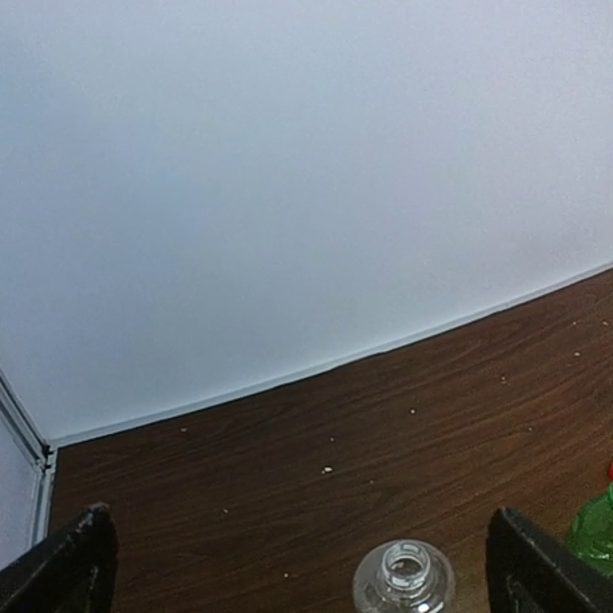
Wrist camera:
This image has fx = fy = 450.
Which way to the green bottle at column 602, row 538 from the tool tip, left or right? That's right.
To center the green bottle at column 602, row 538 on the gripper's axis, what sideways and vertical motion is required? Move the gripper 0.226m to the right and 0.173m down.
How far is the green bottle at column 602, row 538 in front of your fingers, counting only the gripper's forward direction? It's 0.096m.
